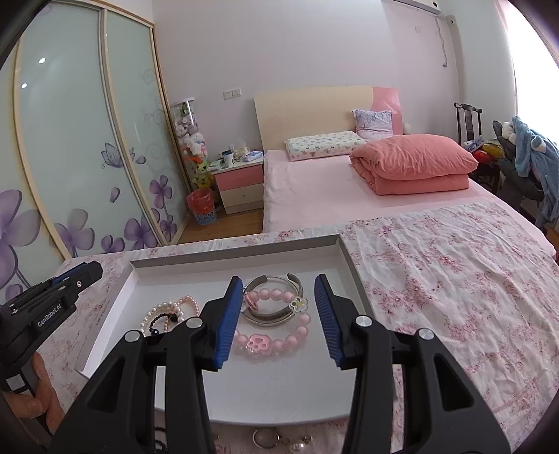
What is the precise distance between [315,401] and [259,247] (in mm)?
193

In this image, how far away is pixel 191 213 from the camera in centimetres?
210.8

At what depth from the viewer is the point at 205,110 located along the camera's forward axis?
1.805 metres

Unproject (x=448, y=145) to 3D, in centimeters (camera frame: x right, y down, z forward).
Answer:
(95.1, -45.4, 86.5)

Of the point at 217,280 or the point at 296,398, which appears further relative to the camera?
the point at 217,280

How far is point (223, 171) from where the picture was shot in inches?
70.67

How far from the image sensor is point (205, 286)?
0.872ft

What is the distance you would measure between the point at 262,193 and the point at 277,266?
168.7 centimetres

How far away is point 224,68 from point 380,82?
61.90 inches

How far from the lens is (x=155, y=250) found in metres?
0.363

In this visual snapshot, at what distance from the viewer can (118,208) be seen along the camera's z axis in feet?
3.599

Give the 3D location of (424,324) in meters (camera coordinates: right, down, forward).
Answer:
(0.147, 0.099, 0.165)

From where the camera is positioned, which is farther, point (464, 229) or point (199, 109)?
point (199, 109)

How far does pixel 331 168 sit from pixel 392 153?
511 mm

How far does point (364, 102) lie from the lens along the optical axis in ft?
5.703

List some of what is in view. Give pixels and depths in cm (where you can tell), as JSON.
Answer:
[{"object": "shallow white tray", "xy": [115, 307], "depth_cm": 22.6}, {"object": "flowered cloth", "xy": [454, 279], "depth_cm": 19.5}, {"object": "pink bead bracelet", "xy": [276, 341]}, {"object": "silver bangle", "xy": [269, 318]}, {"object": "white pearl bracelet", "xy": [157, 314]}]

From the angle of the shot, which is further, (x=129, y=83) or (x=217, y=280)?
(x=129, y=83)

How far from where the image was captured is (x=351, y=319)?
2.88 inches
